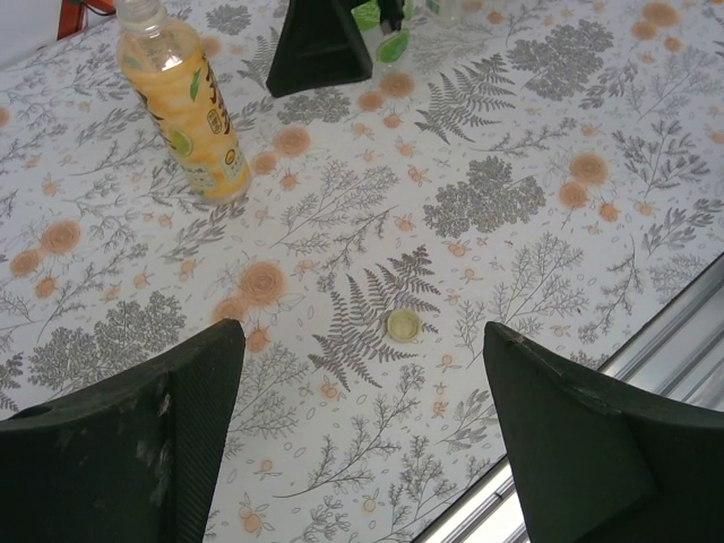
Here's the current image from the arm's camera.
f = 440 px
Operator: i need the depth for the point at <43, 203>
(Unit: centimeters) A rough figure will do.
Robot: Looks like 47 cm.
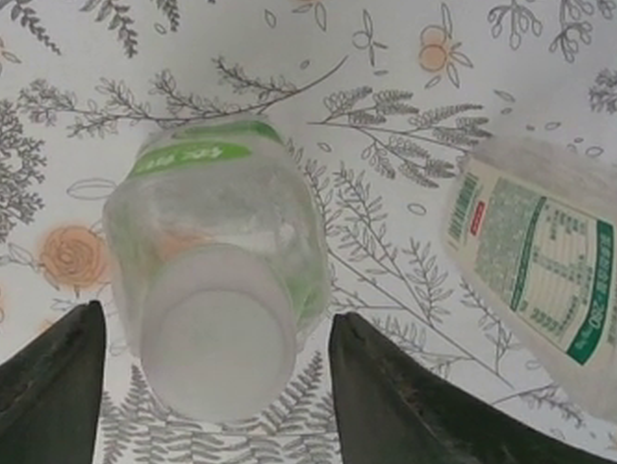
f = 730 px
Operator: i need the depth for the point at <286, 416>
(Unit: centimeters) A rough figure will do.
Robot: Looks like 33 cm.
